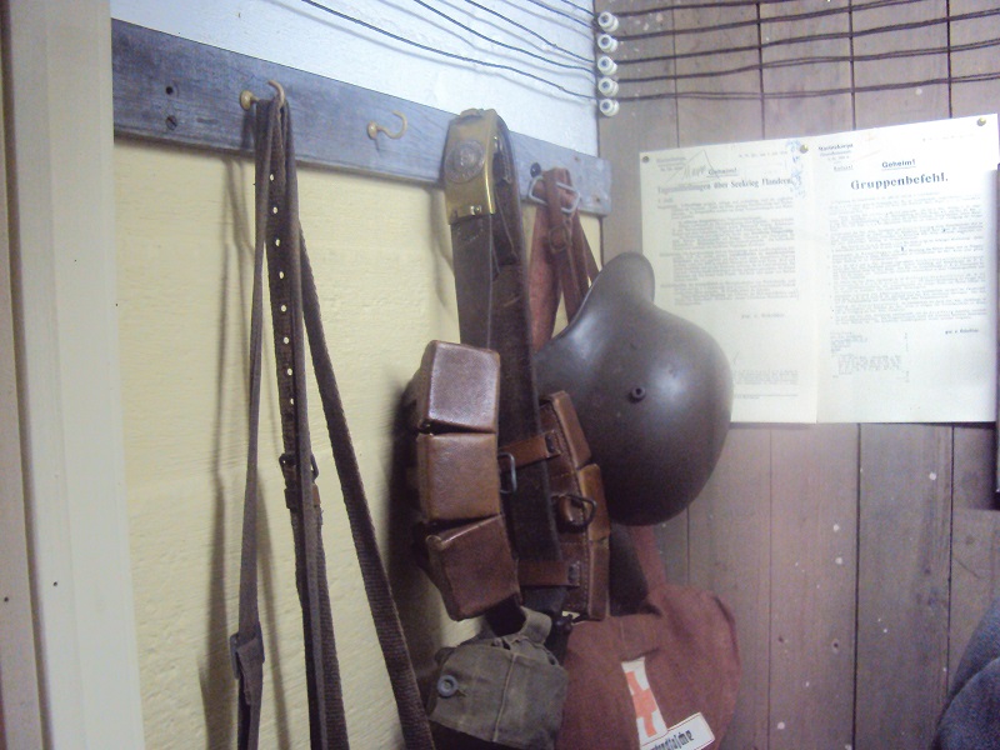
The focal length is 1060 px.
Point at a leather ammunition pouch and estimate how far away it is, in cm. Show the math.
Location: (459, 479)
Edges: (449, 344), (471, 616)
Span in the image = √((471 - 449)² + (616 - 344)²) = 273 px
True span ≈ 17.6 cm
Distance = focal length · true span / span in the image = 1060 · 17.6 / 273 = 68.3 cm
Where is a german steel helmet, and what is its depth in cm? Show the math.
Location: (640, 393)
Edges: (605, 265), (675, 513)
Span in the image = √((675 - 605)² + (513 - 265)²) = 258 px
True span ≈ 20.4 cm
Distance = focal length · true span / span in the image = 1060 · 20.4 / 258 = 83.8 cm
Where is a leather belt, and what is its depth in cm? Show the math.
Location: (500, 320)
Edges: (470, 110), (553, 616)
Span in the image = √((553 - 470)² + (616 - 110)²) = 513 px
True span ≈ 36.9 cm
Distance = focal length · true span / span in the image = 1060 · 36.9 / 513 = 76.2 cm
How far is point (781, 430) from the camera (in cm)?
97.5
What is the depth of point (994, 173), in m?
0.902
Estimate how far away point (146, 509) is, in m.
0.587
